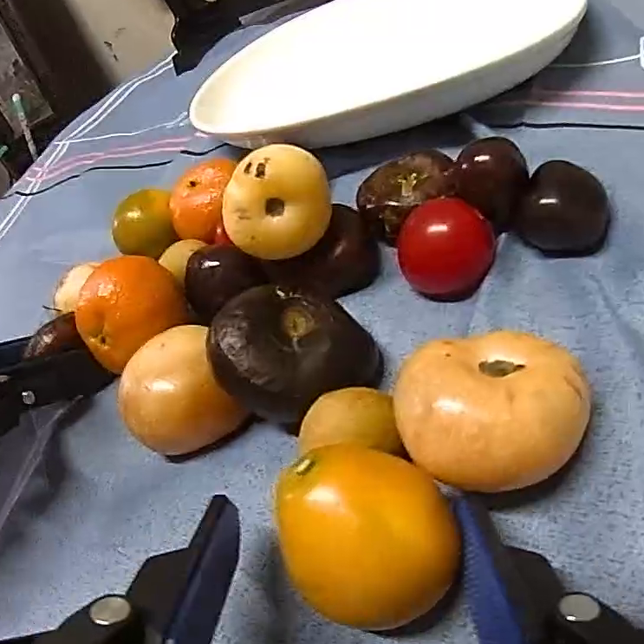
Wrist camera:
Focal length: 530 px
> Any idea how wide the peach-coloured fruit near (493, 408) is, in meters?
0.043
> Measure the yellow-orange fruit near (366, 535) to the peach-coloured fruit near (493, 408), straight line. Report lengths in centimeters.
3.5
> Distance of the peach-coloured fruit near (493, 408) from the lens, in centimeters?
10.3
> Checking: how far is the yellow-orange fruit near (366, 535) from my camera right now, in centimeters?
9.7
